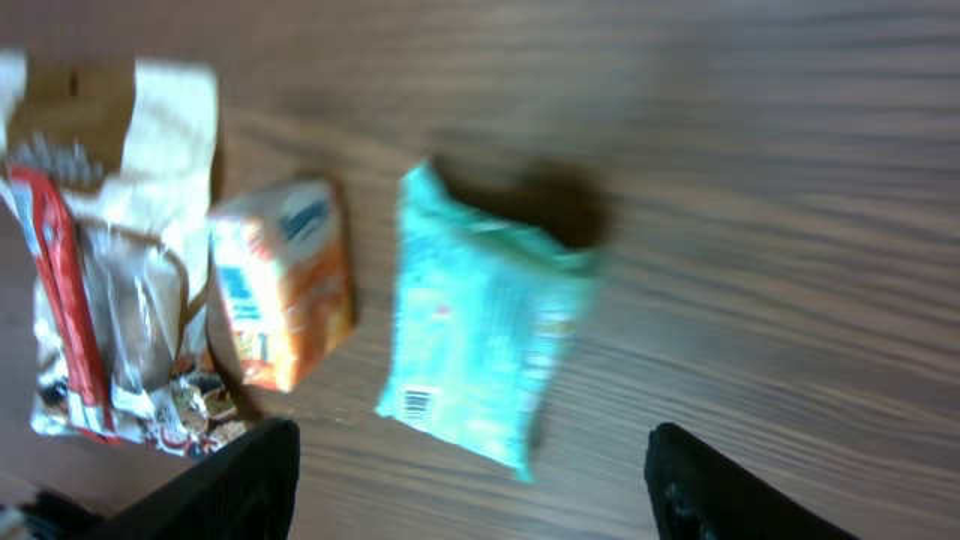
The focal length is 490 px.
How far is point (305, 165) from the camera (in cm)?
20.9
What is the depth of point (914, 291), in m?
0.153
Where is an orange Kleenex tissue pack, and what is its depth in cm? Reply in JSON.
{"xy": [281, 269], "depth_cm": 17.5}
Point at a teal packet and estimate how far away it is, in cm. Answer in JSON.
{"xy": [495, 285], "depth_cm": 16.8}
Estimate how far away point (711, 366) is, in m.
0.184
